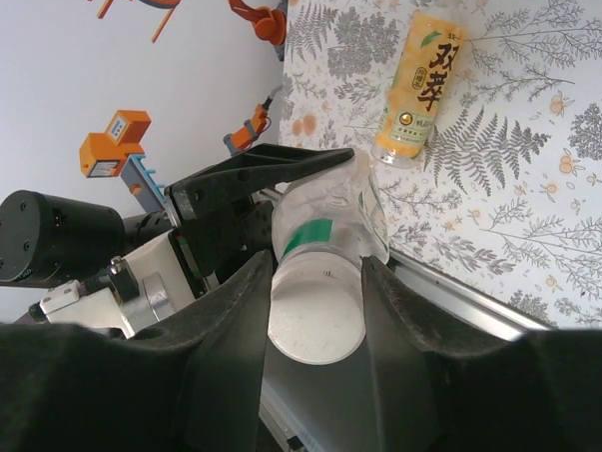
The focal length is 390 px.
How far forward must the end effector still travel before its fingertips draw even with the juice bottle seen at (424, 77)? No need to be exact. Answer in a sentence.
The juice bottle seen at (424, 77) lies ahead of the gripper tips, along the gripper axis, by 32 centimetres.
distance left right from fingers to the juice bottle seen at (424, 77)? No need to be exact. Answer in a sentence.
I need to move sideways to line up with the juice bottle seen at (424, 77), and the move is 12 centimetres to the right.
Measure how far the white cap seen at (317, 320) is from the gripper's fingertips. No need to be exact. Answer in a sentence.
The separation between the fingertips and the white cap seen at (317, 320) measures 2 centimetres.
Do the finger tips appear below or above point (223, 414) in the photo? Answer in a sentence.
In the photo, the finger tips are above point (223, 414).
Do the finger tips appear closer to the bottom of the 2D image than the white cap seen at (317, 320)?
No.
